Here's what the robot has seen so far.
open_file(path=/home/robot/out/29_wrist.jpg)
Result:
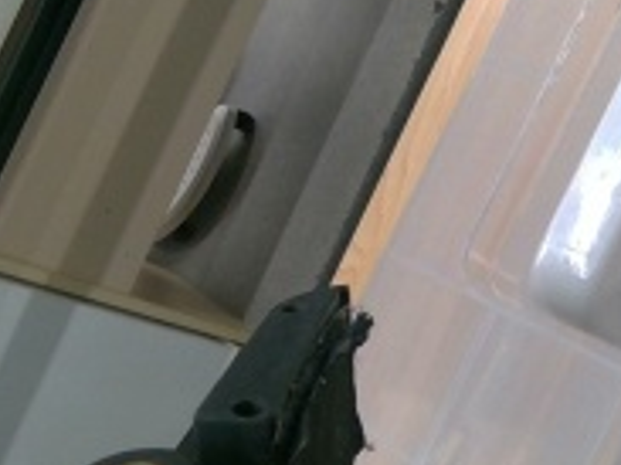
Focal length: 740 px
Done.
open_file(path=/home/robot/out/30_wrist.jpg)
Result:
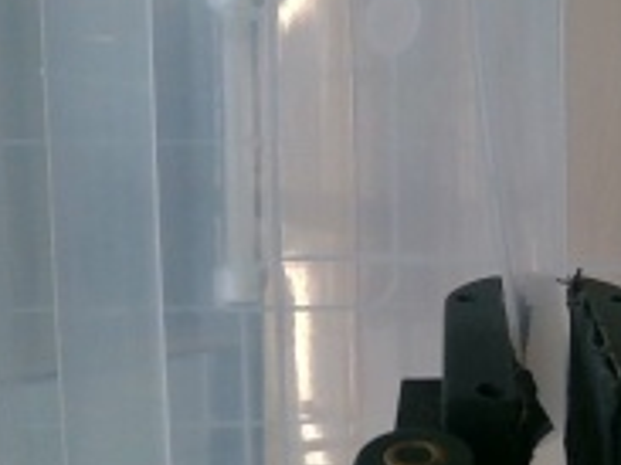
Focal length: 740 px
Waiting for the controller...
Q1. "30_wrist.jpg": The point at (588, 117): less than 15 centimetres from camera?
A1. no

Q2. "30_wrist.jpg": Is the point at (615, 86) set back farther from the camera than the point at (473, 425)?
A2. yes

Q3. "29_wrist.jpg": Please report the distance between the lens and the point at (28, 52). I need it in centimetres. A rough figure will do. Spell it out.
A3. one hundred one centimetres

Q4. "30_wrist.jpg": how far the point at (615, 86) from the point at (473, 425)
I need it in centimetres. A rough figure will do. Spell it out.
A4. twenty-five centimetres

